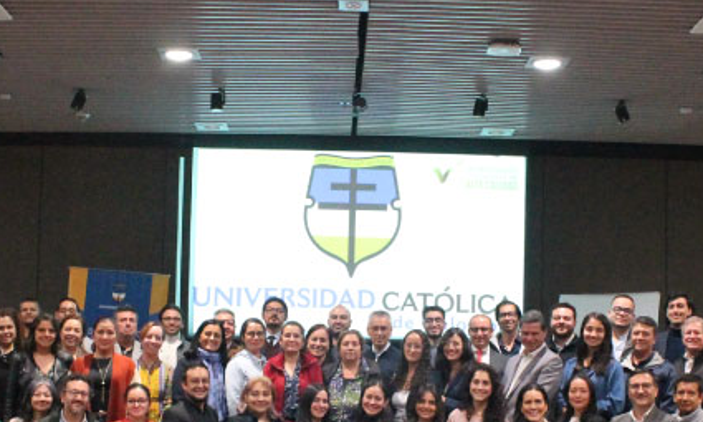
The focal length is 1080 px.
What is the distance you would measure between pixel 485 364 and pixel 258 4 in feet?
8.45

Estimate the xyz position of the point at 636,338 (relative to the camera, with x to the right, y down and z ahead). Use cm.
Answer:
(182, 82, 687)

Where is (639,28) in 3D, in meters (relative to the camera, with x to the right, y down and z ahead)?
(1.75, -1.10, 6.66)

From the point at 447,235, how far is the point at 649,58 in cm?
275

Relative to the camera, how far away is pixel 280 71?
25.6ft

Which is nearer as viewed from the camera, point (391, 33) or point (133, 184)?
point (391, 33)

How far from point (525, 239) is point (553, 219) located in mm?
594

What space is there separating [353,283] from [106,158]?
2.65 metres

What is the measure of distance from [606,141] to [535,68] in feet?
8.42

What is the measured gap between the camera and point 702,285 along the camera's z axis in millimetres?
9965

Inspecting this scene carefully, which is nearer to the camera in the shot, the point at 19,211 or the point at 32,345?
the point at 32,345

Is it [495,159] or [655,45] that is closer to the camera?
[655,45]

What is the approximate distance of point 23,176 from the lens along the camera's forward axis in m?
10.0

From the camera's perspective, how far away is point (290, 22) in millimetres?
6712

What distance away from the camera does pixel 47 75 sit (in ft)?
26.0

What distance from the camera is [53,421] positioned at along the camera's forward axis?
6269 mm

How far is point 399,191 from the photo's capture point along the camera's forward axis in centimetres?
954

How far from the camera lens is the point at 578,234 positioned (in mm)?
9980

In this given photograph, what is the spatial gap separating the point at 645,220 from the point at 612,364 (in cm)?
343

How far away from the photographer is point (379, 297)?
930 centimetres

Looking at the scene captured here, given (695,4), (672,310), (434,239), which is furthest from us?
(434,239)

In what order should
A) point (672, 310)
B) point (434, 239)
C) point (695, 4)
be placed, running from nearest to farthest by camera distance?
point (695, 4) → point (672, 310) → point (434, 239)

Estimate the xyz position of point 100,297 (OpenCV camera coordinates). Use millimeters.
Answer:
(-2205, 755, 9389)
